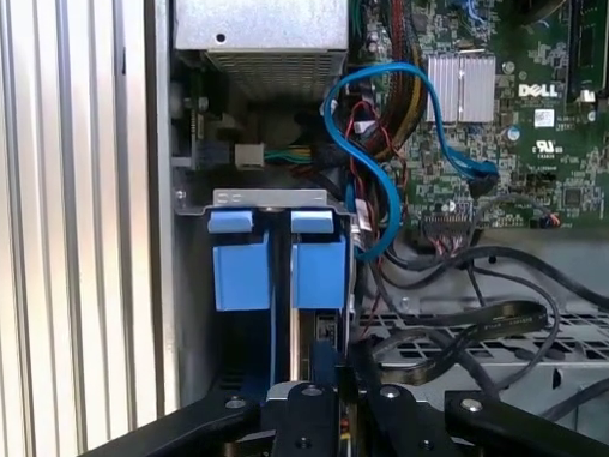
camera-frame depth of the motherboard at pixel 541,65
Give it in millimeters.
313 mm
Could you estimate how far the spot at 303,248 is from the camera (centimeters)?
18.6 cm
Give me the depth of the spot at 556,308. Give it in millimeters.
331 mm
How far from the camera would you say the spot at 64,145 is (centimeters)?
33.1 cm
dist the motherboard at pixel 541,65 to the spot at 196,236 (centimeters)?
25.5 cm
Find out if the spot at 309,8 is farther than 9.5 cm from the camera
Yes
